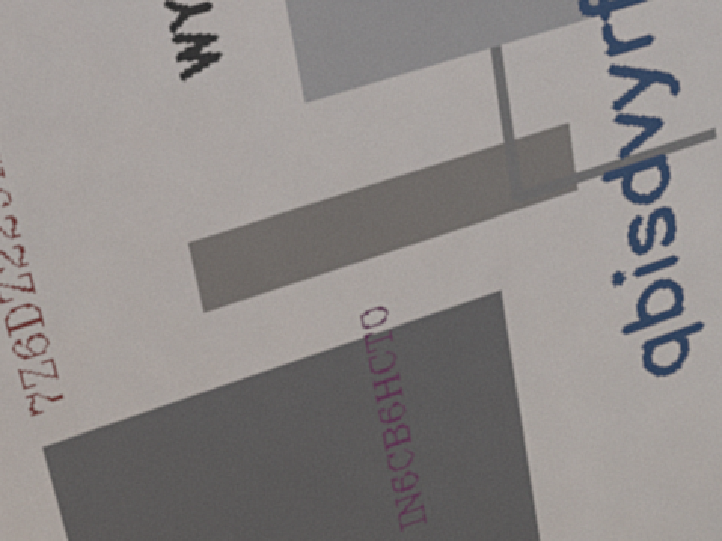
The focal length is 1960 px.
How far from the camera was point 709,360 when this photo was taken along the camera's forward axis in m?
0.34

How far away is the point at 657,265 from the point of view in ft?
1.07

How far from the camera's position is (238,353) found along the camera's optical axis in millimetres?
301

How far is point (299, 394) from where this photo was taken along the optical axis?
1.010 ft

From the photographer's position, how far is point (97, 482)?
300mm

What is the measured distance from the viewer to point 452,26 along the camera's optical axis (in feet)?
0.97

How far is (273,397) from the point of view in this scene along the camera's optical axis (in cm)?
30.6

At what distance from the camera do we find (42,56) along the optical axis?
273 millimetres

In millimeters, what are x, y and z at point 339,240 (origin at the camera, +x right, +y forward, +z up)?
(-3, 301, 5)

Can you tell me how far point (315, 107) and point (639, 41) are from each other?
5.5 cm

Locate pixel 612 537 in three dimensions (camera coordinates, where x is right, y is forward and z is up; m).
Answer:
(0.044, 0.342, -0.047)

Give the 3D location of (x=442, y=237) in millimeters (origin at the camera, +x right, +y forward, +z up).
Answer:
(13, 308, 5)

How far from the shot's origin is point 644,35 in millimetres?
309
